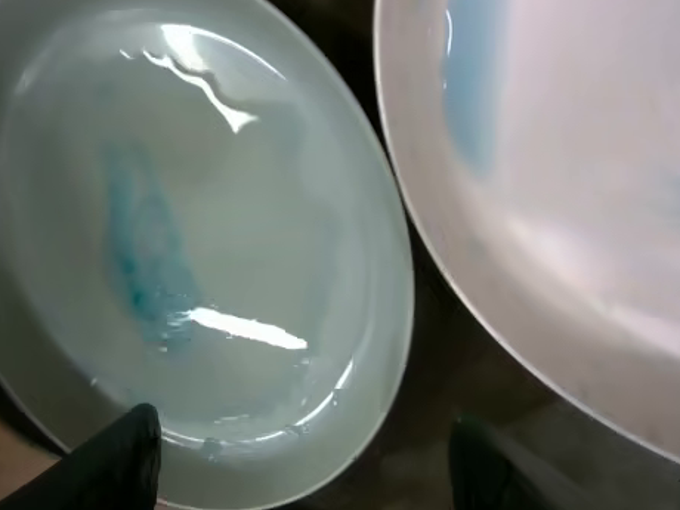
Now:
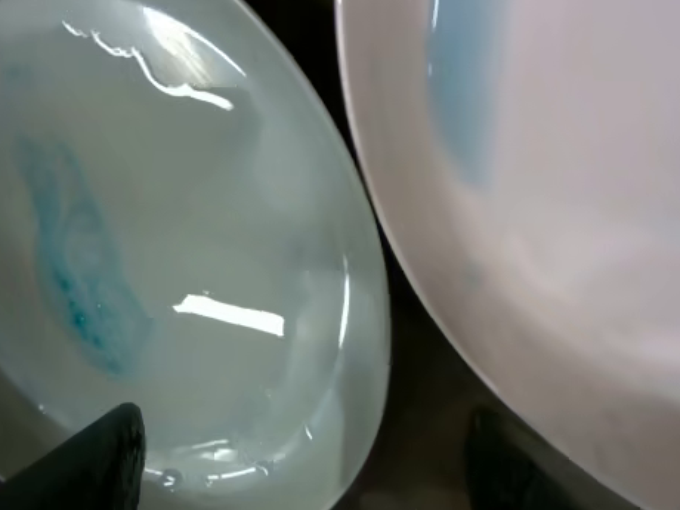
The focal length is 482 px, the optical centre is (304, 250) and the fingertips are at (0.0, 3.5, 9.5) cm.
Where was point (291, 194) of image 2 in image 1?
[331, 191]
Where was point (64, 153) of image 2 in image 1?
[138, 157]
